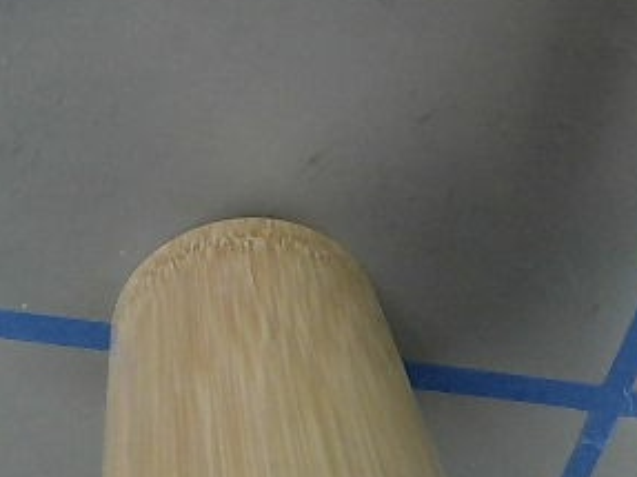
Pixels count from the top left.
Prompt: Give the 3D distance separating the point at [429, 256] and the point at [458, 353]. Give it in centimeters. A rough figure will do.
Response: The distance separating the point at [429, 256] and the point at [458, 353] is roughly 4 cm.

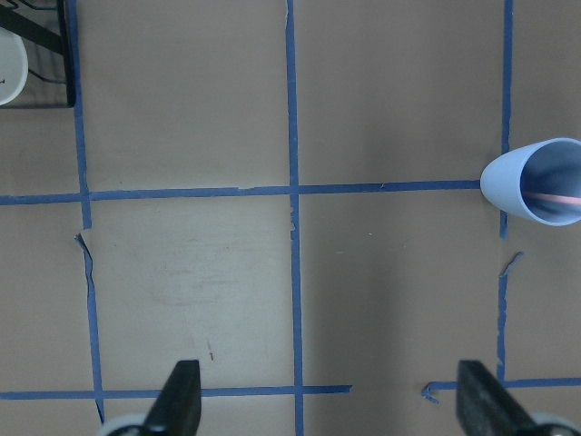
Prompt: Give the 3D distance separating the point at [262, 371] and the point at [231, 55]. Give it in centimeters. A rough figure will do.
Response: The distance separating the point at [262, 371] and the point at [231, 55] is roughly 37 cm.

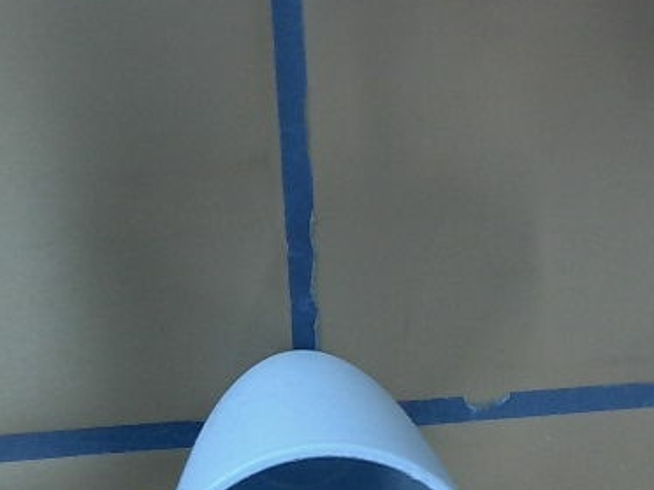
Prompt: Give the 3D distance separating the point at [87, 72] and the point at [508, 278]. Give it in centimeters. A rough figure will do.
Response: The distance separating the point at [87, 72] and the point at [508, 278] is roughly 16 cm.

